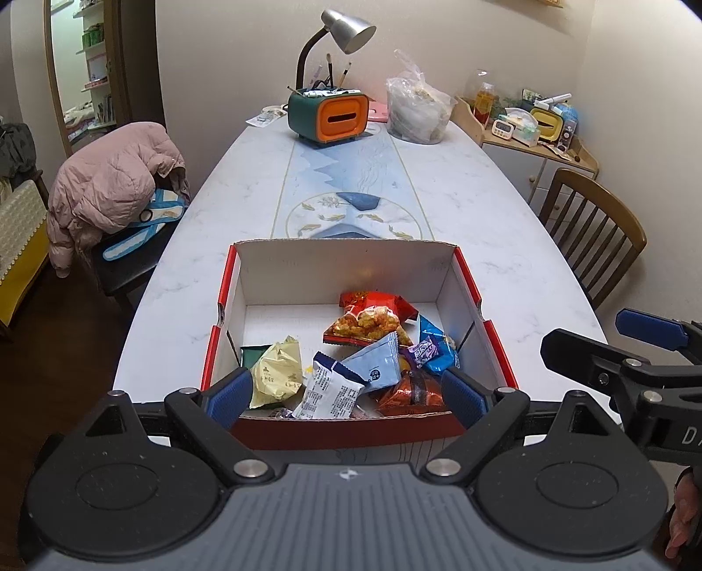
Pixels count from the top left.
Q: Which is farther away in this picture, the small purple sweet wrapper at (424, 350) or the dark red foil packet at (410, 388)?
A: The small purple sweet wrapper.
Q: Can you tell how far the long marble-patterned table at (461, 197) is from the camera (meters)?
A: 0.721 meters.
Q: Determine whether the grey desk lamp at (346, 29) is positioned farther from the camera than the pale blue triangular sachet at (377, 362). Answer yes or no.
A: Yes.
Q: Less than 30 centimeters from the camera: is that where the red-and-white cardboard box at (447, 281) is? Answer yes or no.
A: No.
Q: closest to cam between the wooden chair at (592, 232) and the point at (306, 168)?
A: The point at (306, 168).
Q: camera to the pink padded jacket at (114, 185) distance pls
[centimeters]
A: 86.0 centimeters.
